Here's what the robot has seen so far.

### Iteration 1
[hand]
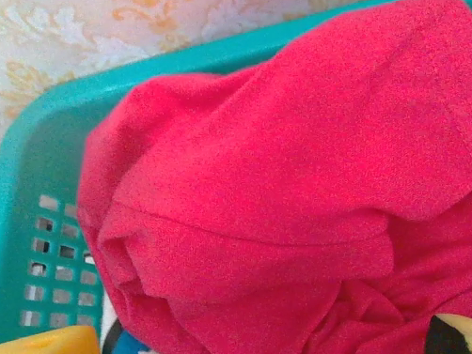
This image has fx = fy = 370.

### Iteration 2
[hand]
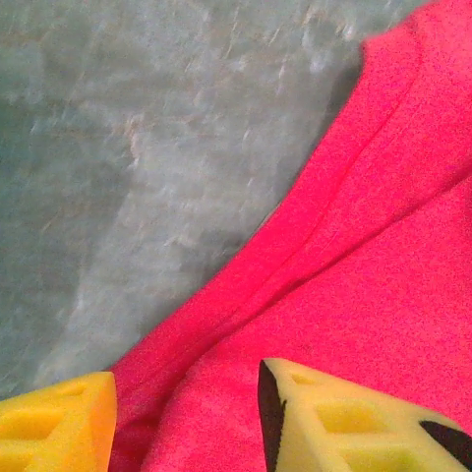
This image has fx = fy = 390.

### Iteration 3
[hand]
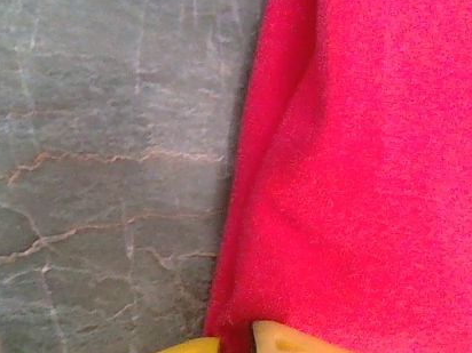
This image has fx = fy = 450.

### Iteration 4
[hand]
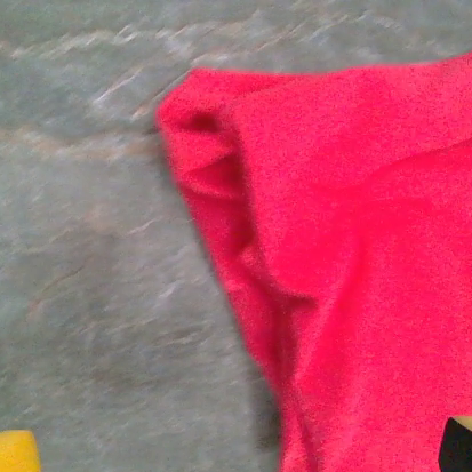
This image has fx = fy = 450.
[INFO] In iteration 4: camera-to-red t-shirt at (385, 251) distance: 168 mm
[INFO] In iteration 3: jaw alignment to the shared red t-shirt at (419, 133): 43 mm right, 36 mm up
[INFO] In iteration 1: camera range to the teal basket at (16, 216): 159 mm
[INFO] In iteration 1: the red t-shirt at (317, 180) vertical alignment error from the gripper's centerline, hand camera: 25 mm up
